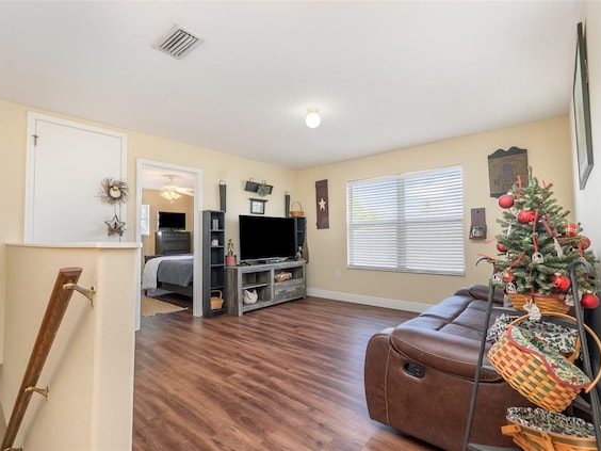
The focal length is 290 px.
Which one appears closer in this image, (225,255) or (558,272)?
(558,272)

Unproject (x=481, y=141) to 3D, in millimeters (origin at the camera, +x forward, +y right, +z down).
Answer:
(3806, 2416, -1125)

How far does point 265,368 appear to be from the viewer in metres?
2.53

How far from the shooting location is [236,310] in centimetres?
434

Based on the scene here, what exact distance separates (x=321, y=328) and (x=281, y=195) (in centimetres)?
290

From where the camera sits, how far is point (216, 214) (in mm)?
4484

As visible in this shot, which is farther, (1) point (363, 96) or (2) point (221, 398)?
(1) point (363, 96)

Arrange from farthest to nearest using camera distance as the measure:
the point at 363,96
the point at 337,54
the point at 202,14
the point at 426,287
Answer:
the point at 426,287, the point at 363,96, the point at 337,54, the point at 202,14

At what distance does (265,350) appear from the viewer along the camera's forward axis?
294 centimetres

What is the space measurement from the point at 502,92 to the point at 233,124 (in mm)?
2840

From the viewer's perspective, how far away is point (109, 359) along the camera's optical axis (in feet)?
3.81

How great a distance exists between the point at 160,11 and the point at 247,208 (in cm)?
348

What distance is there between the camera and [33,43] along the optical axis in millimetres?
2053

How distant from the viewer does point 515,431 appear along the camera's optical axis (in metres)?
1.03

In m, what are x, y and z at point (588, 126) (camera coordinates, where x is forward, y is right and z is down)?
(1.55, 1.59, -0.55)

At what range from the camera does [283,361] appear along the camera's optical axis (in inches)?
104

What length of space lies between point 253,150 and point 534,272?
4.15 m

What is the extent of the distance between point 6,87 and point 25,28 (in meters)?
1.16

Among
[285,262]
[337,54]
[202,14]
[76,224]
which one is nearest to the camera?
[202,14]

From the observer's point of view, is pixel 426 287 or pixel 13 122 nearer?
pixel 13 122

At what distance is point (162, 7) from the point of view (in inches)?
68.1

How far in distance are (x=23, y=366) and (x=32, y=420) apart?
1.51ft

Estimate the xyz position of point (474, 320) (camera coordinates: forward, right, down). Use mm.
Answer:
(2104, 1287, 699)
